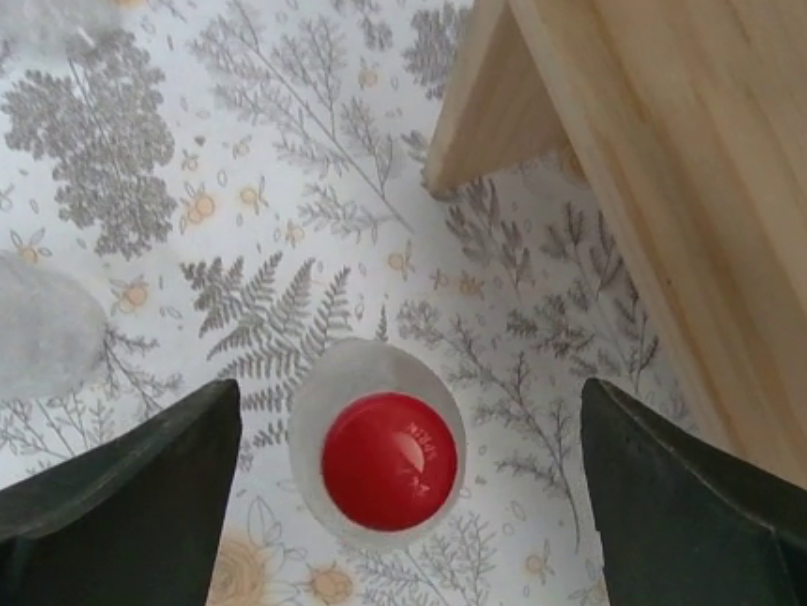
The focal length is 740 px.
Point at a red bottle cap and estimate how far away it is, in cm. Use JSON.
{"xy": [387, 449], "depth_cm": 15.9}
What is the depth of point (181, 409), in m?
0.123
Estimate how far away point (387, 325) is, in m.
0.401
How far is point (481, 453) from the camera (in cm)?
39.5
